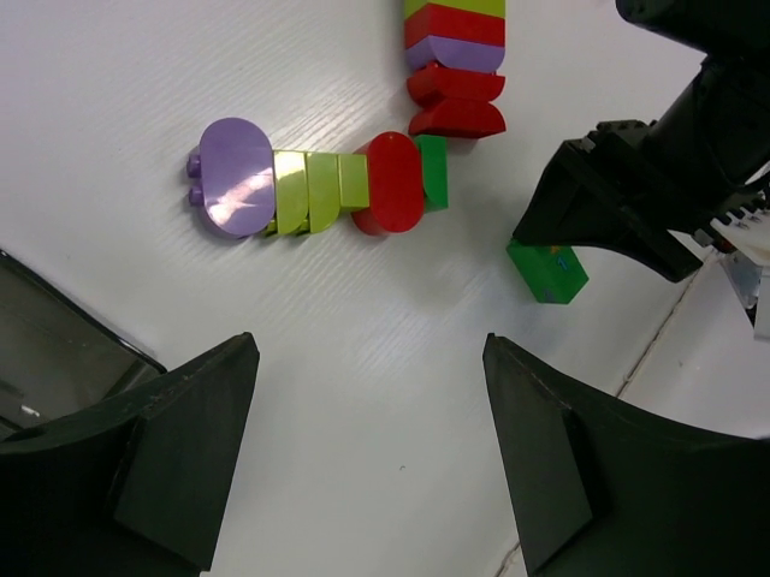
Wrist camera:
left or right: which way does the small green brick at 551,271 go to reach the binned green brick at 431,147? Return JSON.
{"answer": "left"}
To get to the binned green brick at 431,147, what vertical direction in the photo does the small green brick at 551,271 need to move in? Return JSON.
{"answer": "up"}
